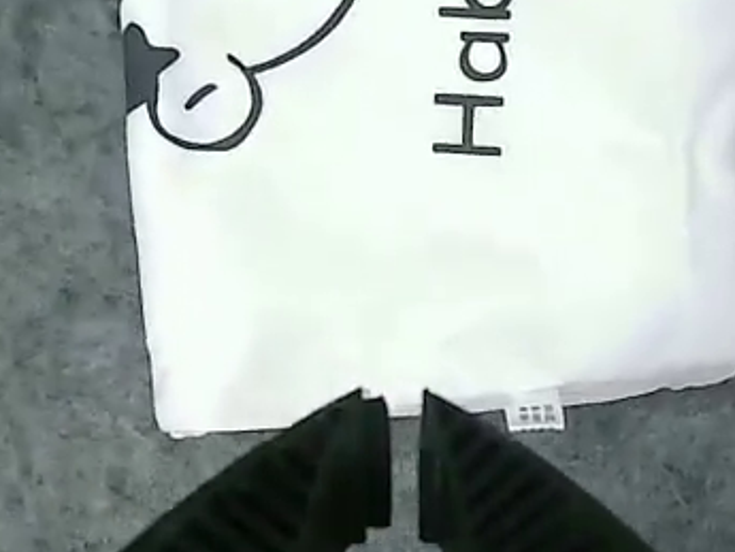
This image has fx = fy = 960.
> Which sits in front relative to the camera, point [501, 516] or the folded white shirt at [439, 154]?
point [501, 516]
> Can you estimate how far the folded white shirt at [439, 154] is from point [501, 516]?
~15.1 centimeters
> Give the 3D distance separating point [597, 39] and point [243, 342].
~11.8 centimeters
